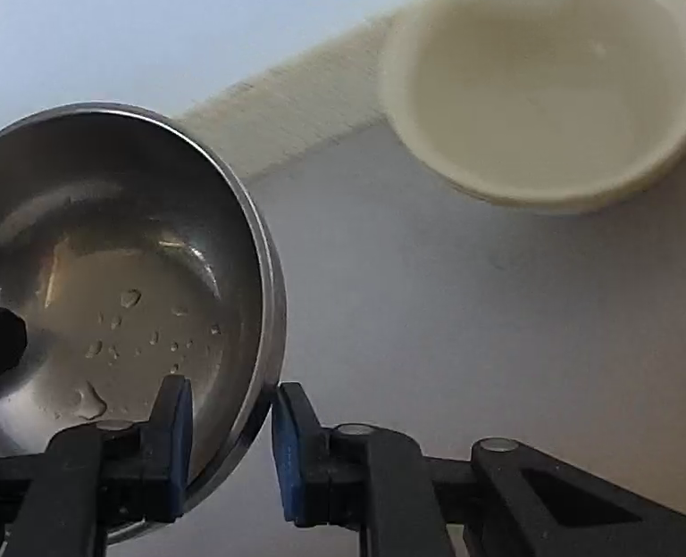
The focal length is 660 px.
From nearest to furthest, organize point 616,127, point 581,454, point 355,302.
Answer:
point 581,454
point 616,127
point 355,302

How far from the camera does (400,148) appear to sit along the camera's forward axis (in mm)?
288

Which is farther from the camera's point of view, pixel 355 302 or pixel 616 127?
pixel 355 302

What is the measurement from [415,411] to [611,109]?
131 millimetres

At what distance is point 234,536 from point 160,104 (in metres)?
0.18

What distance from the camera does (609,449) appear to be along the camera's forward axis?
0.20 m

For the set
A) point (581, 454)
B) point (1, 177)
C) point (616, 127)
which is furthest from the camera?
point (616, 127)

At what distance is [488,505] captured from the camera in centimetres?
8.5

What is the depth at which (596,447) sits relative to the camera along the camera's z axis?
0.665ft

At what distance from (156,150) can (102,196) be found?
0.02m

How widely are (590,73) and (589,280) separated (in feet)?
0.26

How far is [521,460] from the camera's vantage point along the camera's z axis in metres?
0.09

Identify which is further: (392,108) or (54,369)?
(392,108)

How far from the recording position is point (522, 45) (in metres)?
0.25

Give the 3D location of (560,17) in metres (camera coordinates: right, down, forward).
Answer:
(0.089, -0.100, 0.241)

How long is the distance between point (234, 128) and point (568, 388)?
180mm

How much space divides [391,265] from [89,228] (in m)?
0.13

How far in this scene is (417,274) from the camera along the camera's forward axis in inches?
10.17

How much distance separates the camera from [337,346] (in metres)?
0.26

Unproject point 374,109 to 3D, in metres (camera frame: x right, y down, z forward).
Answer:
(0.015, -0.076, 0.298)

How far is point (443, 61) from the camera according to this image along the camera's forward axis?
0.25 metres

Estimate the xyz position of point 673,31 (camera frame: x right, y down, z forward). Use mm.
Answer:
(119, -82, 203)

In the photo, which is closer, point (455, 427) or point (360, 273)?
point (455, 427)
